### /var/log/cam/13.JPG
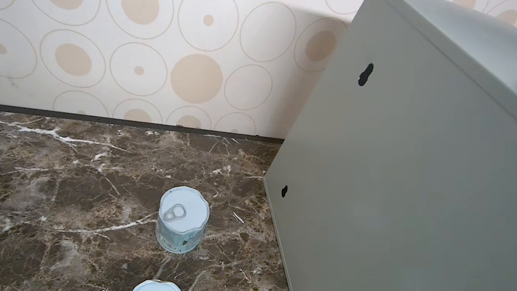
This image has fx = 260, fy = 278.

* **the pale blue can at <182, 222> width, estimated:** 2.8 in
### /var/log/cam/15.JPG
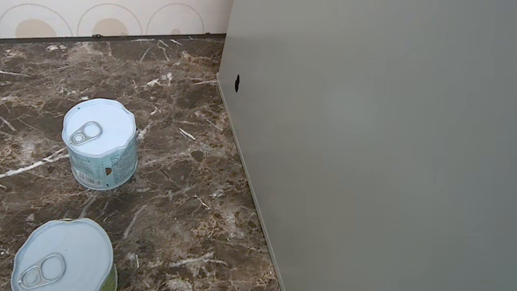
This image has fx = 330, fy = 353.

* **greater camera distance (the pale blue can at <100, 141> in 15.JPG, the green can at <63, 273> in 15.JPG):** the pale blue can
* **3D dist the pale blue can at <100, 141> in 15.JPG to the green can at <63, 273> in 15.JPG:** 4.9 in
